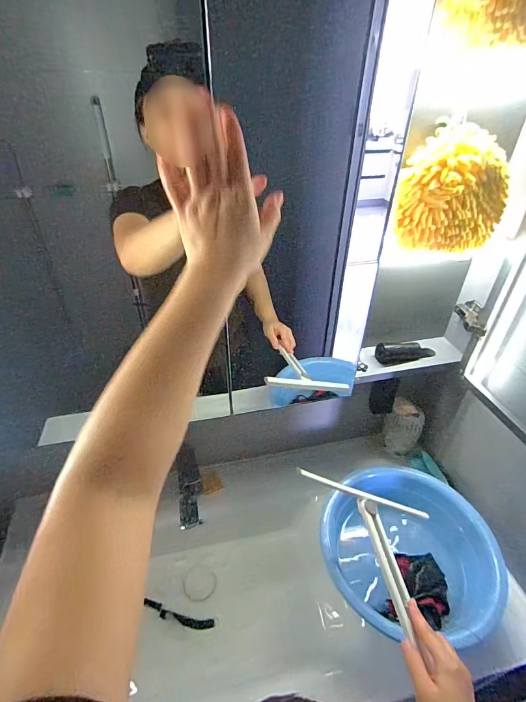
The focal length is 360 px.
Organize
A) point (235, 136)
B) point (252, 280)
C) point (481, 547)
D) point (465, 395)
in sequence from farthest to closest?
point (252, 280) → point (465, 395) → point (481, 547) → point (235, 136)

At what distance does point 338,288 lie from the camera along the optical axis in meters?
1.064

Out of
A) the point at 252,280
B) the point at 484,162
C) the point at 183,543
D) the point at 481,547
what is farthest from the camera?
the point at 252,280

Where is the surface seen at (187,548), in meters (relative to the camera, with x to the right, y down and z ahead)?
(-0.178, 0.468, 0.857)

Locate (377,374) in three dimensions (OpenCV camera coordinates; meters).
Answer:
(0.226, 0.047, 0.711)

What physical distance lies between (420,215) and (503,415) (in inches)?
15.09

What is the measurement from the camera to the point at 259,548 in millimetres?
873

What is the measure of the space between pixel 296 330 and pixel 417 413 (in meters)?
0.436

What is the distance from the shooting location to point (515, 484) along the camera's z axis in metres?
0.707

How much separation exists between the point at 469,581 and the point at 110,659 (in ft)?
2.316

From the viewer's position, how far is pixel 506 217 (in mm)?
595

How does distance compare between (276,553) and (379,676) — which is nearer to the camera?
(379,676)

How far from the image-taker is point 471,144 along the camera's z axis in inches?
20.46

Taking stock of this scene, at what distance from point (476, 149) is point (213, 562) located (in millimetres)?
955

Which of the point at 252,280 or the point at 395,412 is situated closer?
the point at 395,412

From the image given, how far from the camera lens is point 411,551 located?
761mm

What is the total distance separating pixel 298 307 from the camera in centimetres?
111.3

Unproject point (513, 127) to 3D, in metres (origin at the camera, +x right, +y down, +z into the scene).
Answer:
(0.401, -0.357, 0.579)

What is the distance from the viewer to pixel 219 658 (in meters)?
0.775

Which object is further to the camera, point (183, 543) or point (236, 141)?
point (183, 543)

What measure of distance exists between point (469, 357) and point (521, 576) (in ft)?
1.473

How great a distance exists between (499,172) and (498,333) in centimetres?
26.8

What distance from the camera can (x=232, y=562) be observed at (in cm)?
86.1
